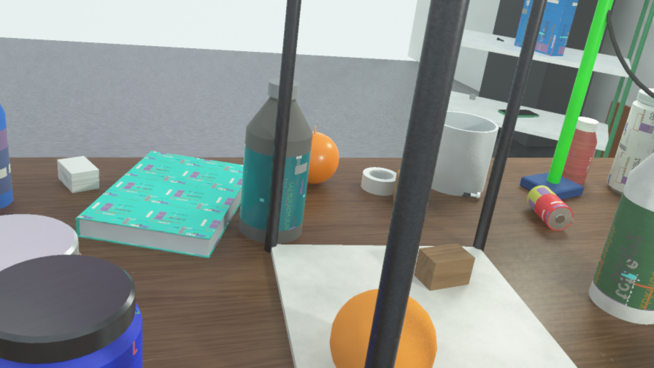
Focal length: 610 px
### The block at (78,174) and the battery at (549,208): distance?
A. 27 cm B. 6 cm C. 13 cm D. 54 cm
D

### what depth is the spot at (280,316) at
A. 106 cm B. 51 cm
B

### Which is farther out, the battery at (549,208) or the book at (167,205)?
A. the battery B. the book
A

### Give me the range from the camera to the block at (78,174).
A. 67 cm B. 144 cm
A

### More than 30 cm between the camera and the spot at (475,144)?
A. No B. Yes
B

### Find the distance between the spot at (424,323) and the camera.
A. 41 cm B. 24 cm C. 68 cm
A

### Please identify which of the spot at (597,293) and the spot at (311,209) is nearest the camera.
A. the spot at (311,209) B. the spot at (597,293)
B

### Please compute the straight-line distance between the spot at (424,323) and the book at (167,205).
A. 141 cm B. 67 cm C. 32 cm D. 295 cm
C

